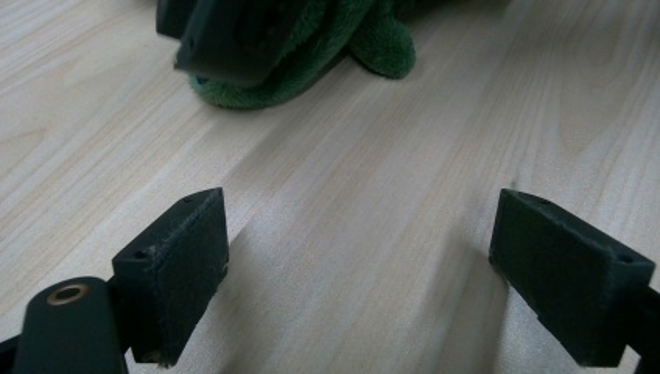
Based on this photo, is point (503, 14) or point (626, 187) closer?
point (626, 187)

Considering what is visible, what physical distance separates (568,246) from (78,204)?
0.138 m

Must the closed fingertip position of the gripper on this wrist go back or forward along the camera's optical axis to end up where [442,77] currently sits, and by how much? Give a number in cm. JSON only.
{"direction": "forward", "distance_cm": 2.6}

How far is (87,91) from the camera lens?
135mm

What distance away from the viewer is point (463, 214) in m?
0.110

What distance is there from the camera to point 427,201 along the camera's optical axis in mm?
112

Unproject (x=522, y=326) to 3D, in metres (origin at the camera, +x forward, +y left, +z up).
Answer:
(0.094, -0.054, -0.039)

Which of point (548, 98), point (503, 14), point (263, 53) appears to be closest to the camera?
point (263, 53)

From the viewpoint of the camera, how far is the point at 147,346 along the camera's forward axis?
5.9cm

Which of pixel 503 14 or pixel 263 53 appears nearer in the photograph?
pixel 263 53

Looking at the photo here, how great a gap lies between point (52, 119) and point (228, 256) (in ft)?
0.306

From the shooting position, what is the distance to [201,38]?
8.4 cm

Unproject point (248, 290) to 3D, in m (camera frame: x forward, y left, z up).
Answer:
(0.099, 0.024, -0.030)

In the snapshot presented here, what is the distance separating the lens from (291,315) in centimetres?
9.6

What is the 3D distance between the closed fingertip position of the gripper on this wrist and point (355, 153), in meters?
0.021

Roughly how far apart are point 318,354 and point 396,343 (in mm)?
21

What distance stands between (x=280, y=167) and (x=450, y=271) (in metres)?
0.065

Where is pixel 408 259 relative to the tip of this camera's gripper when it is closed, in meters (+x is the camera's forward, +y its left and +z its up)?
(-0.010, -0.014, -0.015)

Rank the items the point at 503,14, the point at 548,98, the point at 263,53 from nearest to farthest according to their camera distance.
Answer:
the point at 263,53, the point at 548,98, the point at 503,14

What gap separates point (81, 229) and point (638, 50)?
0.752ft

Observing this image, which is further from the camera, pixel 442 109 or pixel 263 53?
pixel 442 109

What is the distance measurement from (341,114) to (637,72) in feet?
0.414

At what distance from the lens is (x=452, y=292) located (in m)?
0.099

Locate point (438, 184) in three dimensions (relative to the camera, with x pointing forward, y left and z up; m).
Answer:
(0.116, -0.037, 0.001)

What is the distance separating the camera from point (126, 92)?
13.5 cm

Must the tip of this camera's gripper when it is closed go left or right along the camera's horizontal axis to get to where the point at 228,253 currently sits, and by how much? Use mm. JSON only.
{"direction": "left", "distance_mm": 40}

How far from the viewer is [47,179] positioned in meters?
0.116
